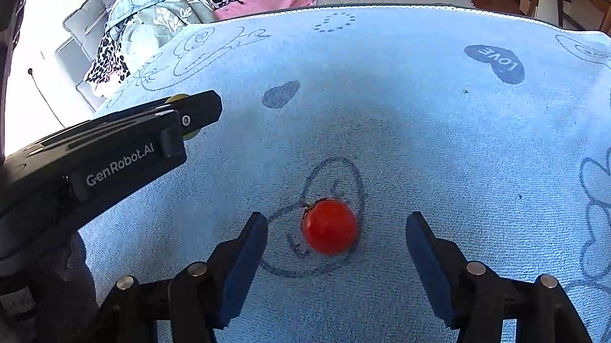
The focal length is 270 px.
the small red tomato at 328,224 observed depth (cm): 12
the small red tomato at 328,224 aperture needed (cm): 3
